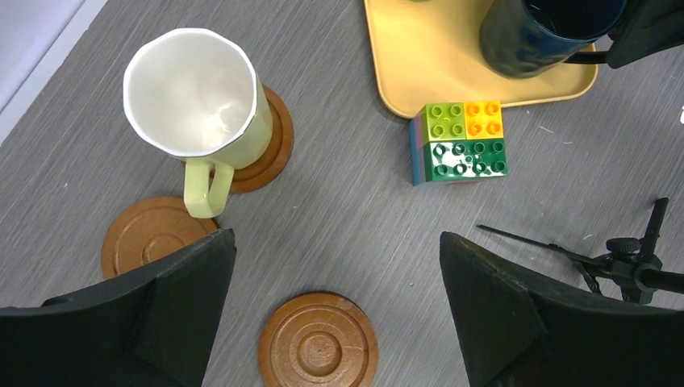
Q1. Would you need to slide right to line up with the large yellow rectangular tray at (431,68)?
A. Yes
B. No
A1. A

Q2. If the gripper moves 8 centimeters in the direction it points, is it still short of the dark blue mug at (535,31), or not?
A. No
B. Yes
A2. B

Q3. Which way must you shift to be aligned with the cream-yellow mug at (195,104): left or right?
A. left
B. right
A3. A

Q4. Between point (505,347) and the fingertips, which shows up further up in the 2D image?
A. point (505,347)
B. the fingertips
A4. B

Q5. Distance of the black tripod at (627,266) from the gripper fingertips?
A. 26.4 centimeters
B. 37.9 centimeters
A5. A

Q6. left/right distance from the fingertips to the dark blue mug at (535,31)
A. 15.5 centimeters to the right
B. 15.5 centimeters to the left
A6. A

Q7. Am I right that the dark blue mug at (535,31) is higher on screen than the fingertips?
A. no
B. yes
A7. B

